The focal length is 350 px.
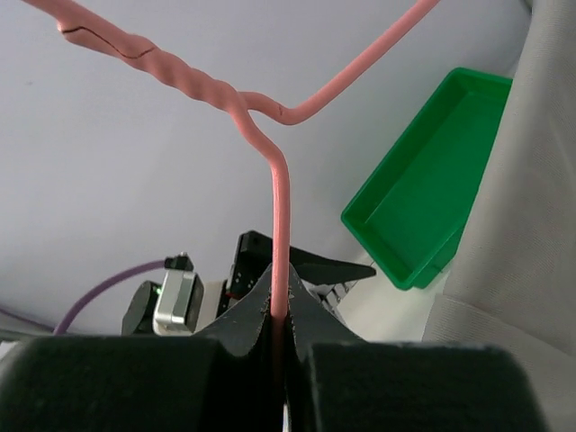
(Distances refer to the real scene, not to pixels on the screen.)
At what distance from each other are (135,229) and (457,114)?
657 millimetres

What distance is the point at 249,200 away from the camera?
68.6 centimetres

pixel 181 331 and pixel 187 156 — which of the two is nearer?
pixel 181 331

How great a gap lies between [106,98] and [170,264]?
1.225 feet

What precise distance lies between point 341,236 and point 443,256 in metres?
0.273

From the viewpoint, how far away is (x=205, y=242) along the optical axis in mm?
706

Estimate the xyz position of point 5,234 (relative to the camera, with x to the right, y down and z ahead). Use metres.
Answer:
(-0.474, 0.026, 0.586)

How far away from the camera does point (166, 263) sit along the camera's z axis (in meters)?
0.282

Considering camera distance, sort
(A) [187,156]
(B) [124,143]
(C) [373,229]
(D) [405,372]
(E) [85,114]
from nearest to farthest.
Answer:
(D) [405,372]
(E) [85,114]
(B) [124,143]
(A) [187,156]
(C) [373,229]

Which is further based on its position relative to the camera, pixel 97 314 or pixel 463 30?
pixel 97 314

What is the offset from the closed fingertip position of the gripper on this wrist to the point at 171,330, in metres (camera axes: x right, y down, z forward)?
(-0.085, 0.065, 0.118)

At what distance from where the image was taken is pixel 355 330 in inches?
27.26

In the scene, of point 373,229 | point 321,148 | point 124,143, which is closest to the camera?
point 124,143

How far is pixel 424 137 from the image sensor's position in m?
0.711

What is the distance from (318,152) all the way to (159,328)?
1.604 ft

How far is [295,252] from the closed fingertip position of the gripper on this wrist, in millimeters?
183

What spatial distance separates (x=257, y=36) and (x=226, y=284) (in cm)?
41.1

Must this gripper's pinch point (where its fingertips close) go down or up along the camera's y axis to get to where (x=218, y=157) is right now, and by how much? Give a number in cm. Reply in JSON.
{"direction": "up", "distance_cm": 12.8}

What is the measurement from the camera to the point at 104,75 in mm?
510

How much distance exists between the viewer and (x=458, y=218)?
0.604 m

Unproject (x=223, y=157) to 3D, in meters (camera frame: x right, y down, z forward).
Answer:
(-0.114, -0.110, 0.627)

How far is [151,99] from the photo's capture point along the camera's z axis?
1.788ft

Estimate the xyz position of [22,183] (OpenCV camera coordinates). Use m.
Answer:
(-0.422, -0.057, 0.553)

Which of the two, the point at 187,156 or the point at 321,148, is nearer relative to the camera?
the point at 187,156

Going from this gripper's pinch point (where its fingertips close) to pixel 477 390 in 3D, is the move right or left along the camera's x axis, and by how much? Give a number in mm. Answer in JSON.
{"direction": "right", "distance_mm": 21}

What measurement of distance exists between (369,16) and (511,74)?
12.78 inches

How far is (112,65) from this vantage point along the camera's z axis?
1.662 ft
